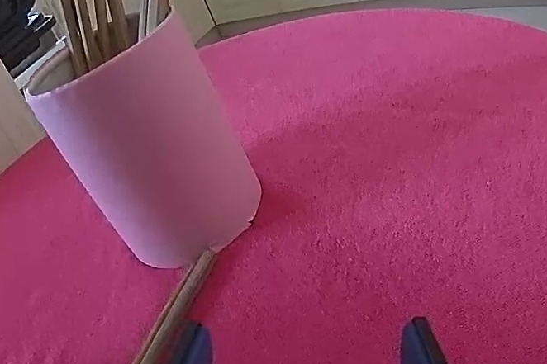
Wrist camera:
Which side of the frame should the arm head for if it wants to touch the pink cup: right or left? Answer: left
Which half, top or bottom, does the pink cup occupy after the frame is given a three-quarter turn clockwise? Answer: bottom
